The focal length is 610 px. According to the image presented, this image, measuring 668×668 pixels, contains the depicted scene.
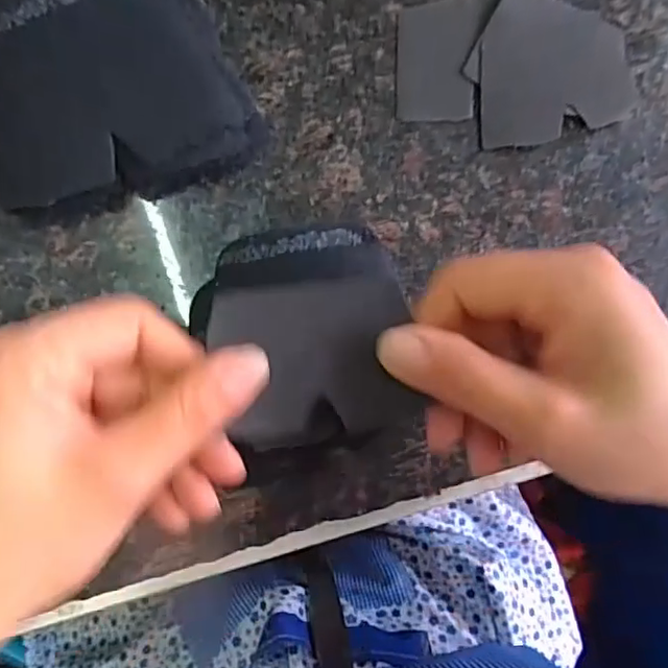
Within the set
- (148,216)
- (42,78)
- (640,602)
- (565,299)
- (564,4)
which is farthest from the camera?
(640,602)

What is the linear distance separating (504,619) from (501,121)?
298mm

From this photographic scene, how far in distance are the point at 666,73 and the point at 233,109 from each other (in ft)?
0.73

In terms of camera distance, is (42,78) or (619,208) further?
(619,208)

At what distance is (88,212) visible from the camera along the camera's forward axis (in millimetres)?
284

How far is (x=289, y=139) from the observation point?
29.9 centimetres

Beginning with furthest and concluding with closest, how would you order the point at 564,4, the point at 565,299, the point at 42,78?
the point at 564,4
the point at 42,78
the point at 565,299

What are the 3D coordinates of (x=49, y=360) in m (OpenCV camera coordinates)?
(-0.085, 0.008, 0.184)

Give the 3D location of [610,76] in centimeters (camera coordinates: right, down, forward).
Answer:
(13.8, -12.7, 32.2)

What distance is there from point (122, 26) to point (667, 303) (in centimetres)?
29.2

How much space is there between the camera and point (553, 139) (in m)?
0.32

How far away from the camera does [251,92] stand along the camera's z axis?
0.973 ft

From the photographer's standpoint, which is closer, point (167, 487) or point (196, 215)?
point (167, 487)

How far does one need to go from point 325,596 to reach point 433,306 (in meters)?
0.25

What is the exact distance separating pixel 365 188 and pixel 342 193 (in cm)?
1.2

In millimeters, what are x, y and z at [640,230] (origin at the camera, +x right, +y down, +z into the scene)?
(159, -53, 326)

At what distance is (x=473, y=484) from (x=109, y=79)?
0.867ft

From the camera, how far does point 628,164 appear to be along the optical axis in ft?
1.07

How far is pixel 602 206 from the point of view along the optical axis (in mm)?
322

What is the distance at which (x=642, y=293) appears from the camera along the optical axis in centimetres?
20.4

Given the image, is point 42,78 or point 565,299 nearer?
point 565,299

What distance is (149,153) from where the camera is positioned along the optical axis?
10.42 inches

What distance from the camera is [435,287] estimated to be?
217 mm
